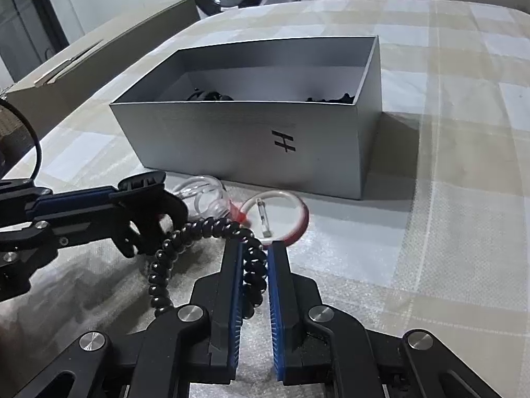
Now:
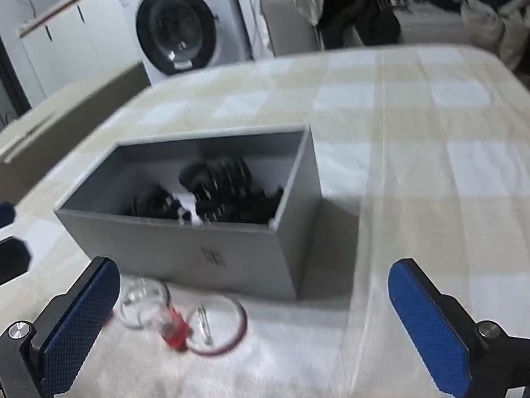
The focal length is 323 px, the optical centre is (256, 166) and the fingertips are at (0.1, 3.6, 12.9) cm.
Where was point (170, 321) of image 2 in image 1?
[228, 211]
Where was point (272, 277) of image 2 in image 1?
[342, 166]
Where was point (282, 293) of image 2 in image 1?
[345, 191]
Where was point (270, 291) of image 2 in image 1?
[332, 188]
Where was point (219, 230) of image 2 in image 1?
[295, 106]
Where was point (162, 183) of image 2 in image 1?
[220, 90]
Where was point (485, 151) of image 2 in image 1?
out of view
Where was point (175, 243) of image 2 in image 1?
[240, 131]
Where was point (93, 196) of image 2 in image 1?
[151, 95]
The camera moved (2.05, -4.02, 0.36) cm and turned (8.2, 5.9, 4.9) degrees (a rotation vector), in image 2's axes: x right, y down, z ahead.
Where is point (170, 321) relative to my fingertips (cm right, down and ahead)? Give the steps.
Same point in image 1: (228, 211)
Lens distortion: too large to triangulate
Depth: about 17.6 cm
Right of the camera: about -5.2 cm
Down from the camera: about 9.5 cm
Offset = (right, down, depth) - fingertips = (-5.2, 9.5, 17.6) - (0.1, 3.6, 12.9) = (-5.3, 5.9, 4.7) cm
Would the fingertips close on that exact spot? no
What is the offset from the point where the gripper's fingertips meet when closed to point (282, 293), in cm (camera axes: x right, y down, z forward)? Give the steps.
Same point in image 1: (345, 191)
Lens distortion: too large to triangulate
Depth: about 18.1 cm
Right of the camera: about 1.6 cm
Down from the camera: about 7.6 cm
Offset = (right, down, depth) - fingertips = (1.6, 7.6, 18.1) - (0.1, 3.6, 12.9) = (1.5, 4.0, 5.2) cm
Would the fingertips close on that exact spot? no
